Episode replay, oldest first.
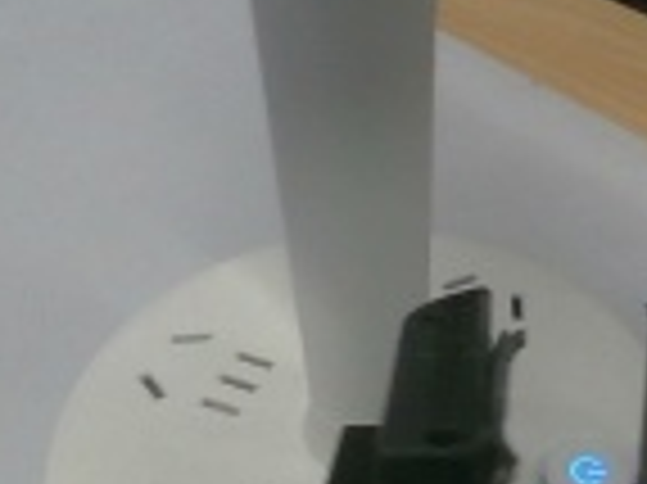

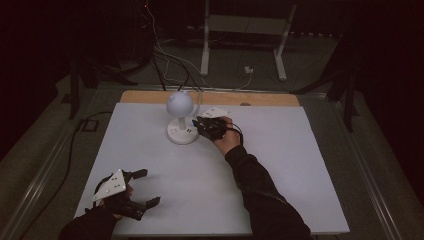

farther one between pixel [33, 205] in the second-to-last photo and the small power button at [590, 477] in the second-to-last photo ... pixel [33, 205] in the second-to-last photo
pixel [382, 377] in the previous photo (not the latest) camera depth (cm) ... 16
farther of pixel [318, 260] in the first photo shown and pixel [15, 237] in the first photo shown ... pixel [15, 237] in the first photo shown
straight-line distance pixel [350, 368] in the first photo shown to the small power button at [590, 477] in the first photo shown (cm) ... 5
